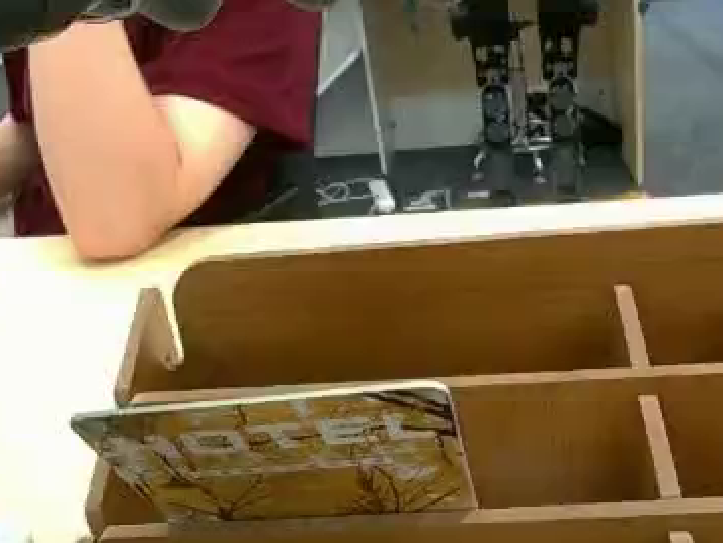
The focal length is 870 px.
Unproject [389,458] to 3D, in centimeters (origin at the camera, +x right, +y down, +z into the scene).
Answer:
(0.4, 2.6, 12.6)

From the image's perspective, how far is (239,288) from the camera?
17.8 centimetres

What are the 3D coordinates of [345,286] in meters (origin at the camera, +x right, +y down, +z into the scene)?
(-0.003, 0.003, 0.176)

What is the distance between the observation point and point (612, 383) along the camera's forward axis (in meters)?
0.150

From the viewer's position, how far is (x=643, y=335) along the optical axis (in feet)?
0.573

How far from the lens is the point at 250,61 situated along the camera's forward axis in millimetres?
593

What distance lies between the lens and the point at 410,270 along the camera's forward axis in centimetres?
17.4

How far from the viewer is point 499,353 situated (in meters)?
0.180

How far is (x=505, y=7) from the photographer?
186.0 centimetres

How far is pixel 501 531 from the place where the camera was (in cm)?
13.6

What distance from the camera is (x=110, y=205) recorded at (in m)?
0.527

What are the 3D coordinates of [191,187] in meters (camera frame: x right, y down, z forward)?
(-0.112, -0.056, 0.566)
